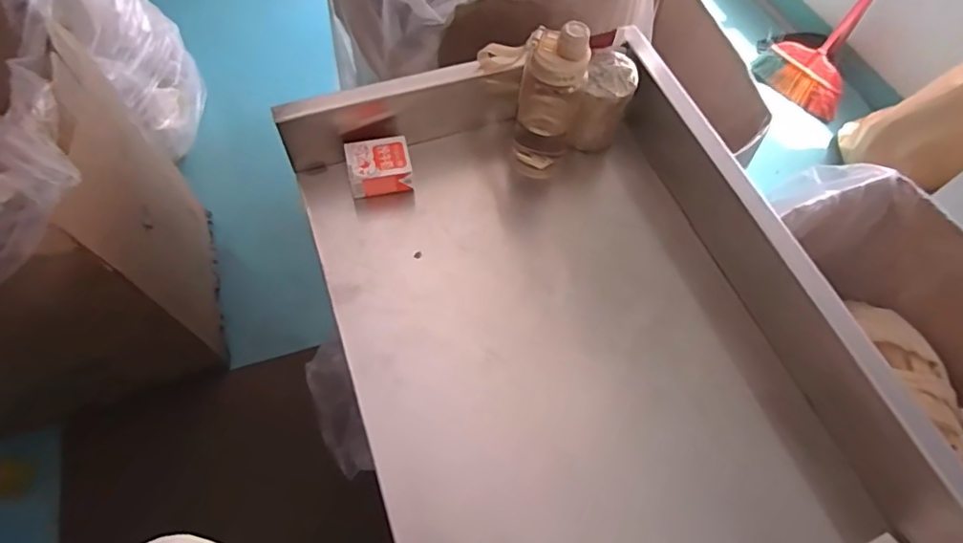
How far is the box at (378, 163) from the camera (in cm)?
75.1
